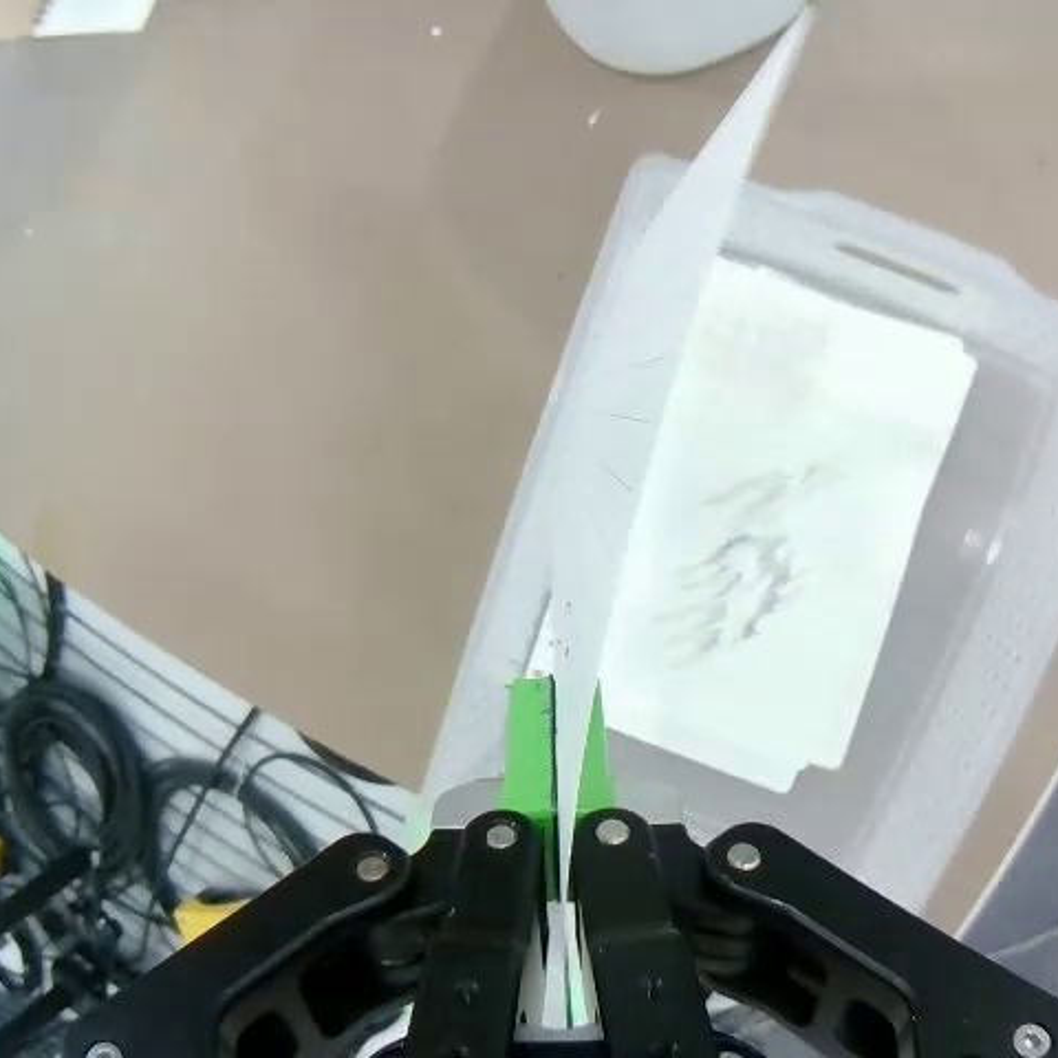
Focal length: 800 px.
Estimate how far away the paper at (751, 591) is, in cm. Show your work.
Real size ≈ 22.3 cm
Edges: (695, 759), (848, 305)
Size in pixels = √((848 - 695)² + (759 - 305)²) = 479 px
Depth = focal length × real size / size in pixels = 800 × 22.3 / 479 = 37.2 cm
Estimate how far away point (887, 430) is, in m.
0.344
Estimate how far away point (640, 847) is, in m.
0.102
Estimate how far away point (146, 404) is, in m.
0.410
